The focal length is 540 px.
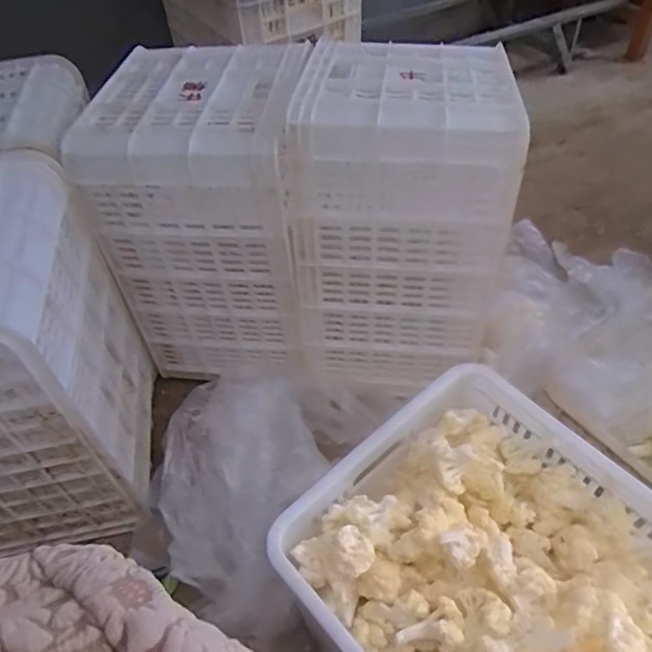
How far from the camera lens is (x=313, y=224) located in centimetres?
73.2

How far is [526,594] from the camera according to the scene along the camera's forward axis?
53.5cm

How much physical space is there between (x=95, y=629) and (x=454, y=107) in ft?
2.17

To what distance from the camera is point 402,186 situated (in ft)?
2.25

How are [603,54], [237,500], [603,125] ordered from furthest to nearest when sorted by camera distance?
[603,54] → [603,125] → [237,500]

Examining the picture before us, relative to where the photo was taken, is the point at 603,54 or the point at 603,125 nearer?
the point at 603,125

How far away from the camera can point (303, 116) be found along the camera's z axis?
661 millimetres

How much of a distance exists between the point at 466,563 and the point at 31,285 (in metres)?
0.53

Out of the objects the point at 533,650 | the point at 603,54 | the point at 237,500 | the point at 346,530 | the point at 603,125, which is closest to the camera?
the point at 533,650

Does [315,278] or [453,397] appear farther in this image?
[315,278]

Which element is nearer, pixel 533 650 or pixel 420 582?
pixel 533 650

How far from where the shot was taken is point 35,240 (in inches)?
23.03

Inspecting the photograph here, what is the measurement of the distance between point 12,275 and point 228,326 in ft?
1.29

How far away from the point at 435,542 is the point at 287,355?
459 millimetres

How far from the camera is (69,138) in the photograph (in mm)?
736

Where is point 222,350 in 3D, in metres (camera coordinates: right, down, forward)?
(-0.181, 0.043, 0.950)

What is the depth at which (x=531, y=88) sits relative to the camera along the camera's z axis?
165.0 centimetres

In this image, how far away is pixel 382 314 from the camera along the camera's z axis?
0.83m

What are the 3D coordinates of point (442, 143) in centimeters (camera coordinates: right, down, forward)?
(13.6, -21.4, 63.5)

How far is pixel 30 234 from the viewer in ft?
1.91

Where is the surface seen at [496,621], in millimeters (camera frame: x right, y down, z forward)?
(161, 280, 512)

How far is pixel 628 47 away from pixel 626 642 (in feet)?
6.20

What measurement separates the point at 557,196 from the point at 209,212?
0.96 m
